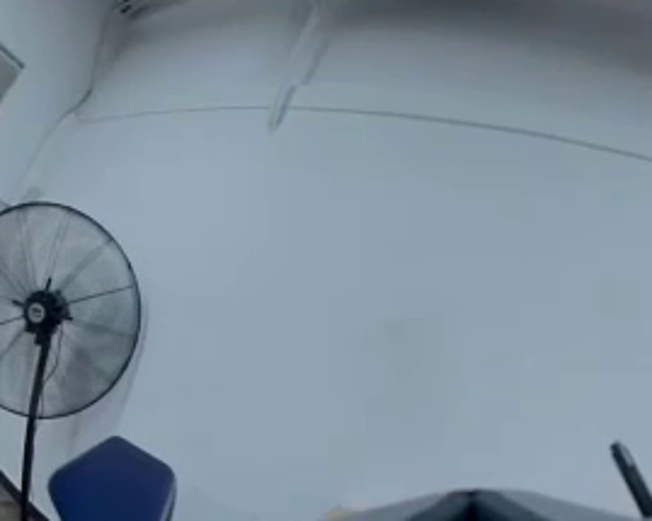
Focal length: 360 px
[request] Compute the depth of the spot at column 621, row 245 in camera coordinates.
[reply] 37.3 in.
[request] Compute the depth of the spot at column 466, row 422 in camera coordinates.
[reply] 37.4 in.
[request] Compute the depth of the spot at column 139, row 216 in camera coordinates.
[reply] 70.2 in.
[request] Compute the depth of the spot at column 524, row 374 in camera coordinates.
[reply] 36.8 in.
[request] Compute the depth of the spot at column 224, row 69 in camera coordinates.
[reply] 78.8 in.
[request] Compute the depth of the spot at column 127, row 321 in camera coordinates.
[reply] 59.2 in.
